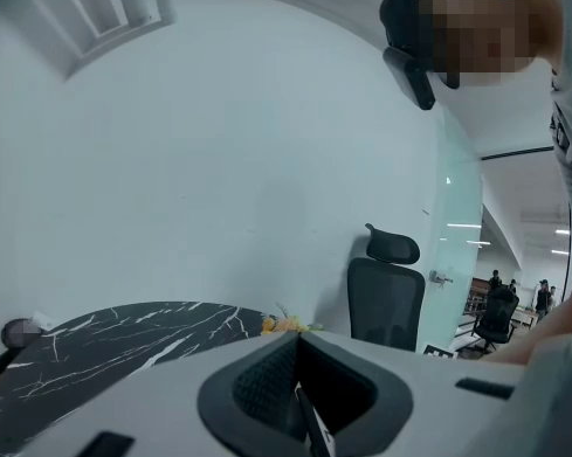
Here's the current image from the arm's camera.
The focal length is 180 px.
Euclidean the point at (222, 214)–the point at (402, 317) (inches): 36.9
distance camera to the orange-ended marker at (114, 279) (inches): no orange-ended marker visible
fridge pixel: fridge not found
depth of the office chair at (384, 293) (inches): 26.4
